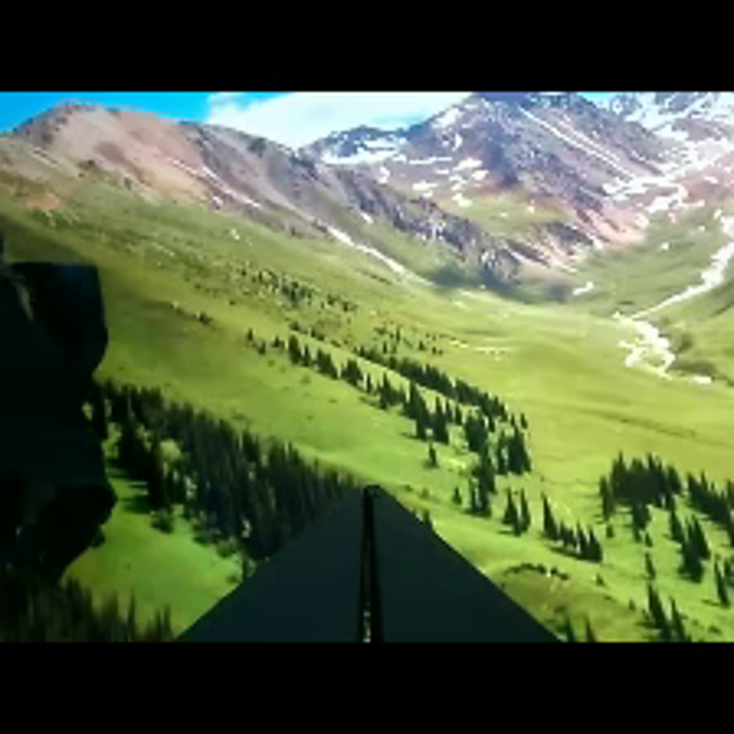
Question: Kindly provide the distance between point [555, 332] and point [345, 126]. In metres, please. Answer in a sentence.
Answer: The estimated distance from point [345, 126] to point [555, 332] is 0.24 m.

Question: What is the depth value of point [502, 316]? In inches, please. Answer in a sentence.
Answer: The range from the camera to point [502, 316] is 22 in.

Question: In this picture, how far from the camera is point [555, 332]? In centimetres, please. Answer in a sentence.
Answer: The depth of point [555, 332] is 55 cm.

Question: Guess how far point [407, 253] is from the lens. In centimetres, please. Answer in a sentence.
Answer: Along the camera's viewing axis, point [407, 253] is 59 cm out.

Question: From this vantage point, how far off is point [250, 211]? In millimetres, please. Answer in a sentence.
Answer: Measured from the camera, point [250, 211] is 611 mm away.

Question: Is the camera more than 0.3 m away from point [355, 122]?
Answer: Yes

